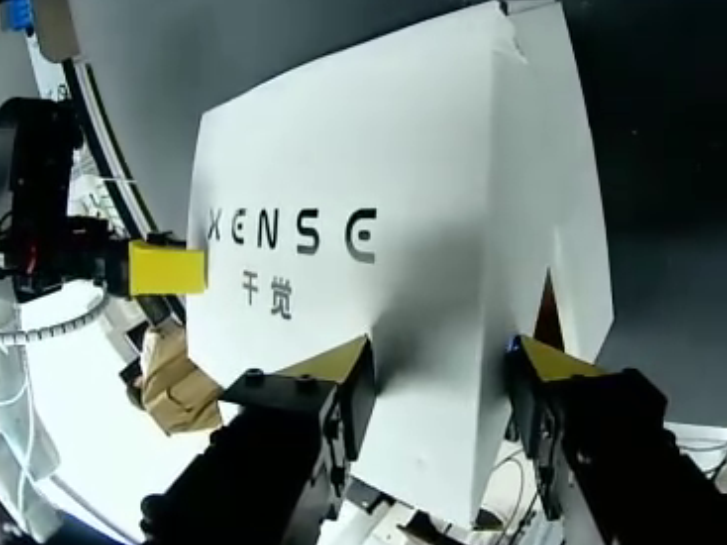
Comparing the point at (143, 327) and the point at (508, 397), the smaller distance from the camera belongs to the point at (508, 397).
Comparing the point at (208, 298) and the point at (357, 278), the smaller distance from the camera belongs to the point at (357, 278).
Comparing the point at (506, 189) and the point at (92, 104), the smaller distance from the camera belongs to the point at (506, 189).
